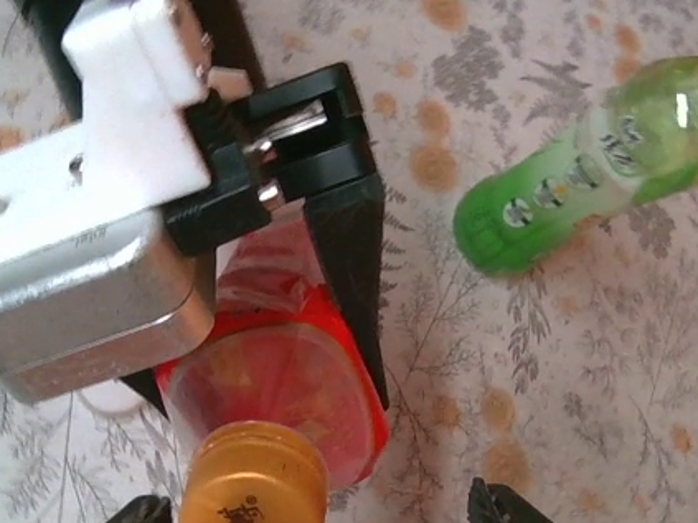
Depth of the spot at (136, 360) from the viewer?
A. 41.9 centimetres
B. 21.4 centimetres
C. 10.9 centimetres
C.
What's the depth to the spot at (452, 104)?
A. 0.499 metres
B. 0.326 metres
A.
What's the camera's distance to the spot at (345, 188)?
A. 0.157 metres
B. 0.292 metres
A.
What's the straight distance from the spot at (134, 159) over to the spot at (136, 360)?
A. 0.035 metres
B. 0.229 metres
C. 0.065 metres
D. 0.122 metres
A.
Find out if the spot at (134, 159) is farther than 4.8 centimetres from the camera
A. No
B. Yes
B.
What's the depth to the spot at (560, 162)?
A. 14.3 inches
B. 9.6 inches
A.
